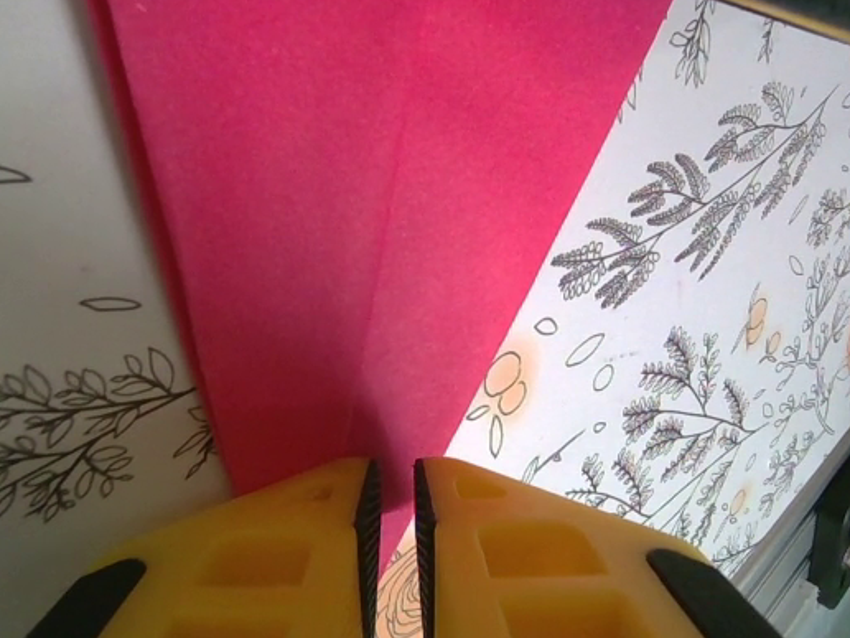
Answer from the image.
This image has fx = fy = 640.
Relative to the camera, the pink sheet seen at (379, 79) sits at a depth of seventy-seven millimetres.
Looking through the wrist camera, the vertical separation between the gripper's forward line and the pink sheet seen at (379, 79) is fifty-seven millimetres up.
I need to move sideways to line up with the pink sheet seen at (379, 79), and the move is two millimetres to the left.
